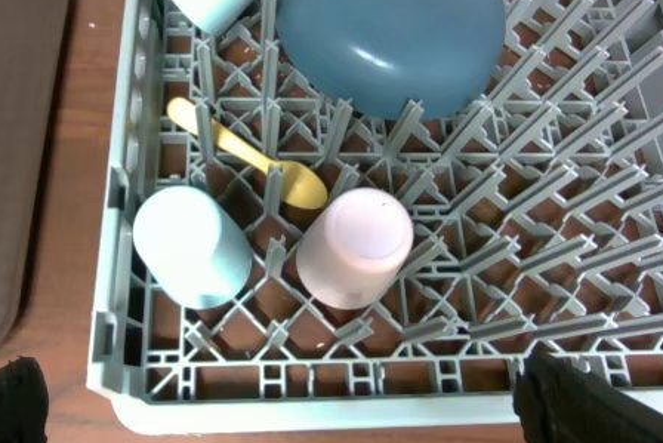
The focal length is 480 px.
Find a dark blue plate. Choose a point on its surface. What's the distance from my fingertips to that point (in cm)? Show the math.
Where the fingertips would meet: at (271, 398), depth ≈ 9.5 cm
Dark blue plate: at (388, 25), depth ≈ 36.3 cm
Forward = object depth − fingertip depth = 36.3 − 9.5 = 26.8 cm
Right of the fingertips ≈ 8.8 cm
Down from the fingertips ≈ -18.3 cm
Total distance = √(forward² + right² + down²) = √(26.8² + 8.8² + (-18.3)²) = 33.6 cm
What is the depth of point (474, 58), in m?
0.368
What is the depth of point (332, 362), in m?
0.362
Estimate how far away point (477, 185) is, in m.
0.401
